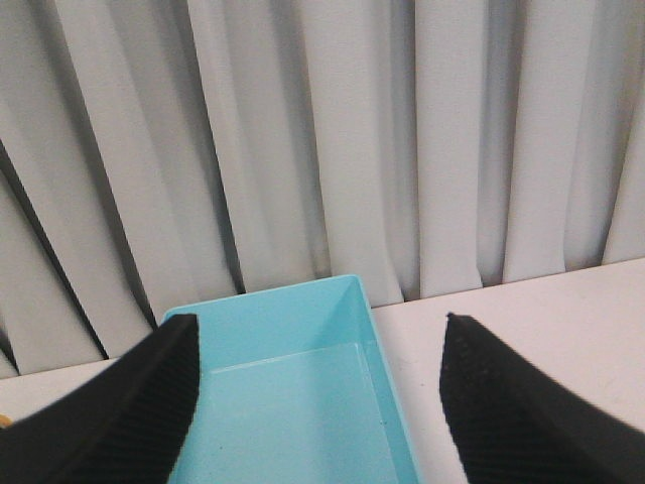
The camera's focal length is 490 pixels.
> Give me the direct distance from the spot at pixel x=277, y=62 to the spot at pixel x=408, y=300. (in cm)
Approximately 37.9 centimeters
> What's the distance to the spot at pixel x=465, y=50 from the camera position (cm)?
Approximately 52.6 centimeters
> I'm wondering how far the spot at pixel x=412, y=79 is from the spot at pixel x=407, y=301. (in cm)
Approximately 31.3 centimeters
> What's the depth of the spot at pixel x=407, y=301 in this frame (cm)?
Approximately 71.2 centimeters
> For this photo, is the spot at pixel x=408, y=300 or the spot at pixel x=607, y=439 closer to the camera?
The spot at pixel x=607, y=439
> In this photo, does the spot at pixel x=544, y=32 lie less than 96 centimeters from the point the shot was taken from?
Yep
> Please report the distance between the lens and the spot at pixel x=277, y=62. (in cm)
Approximately 52.8 centimeters
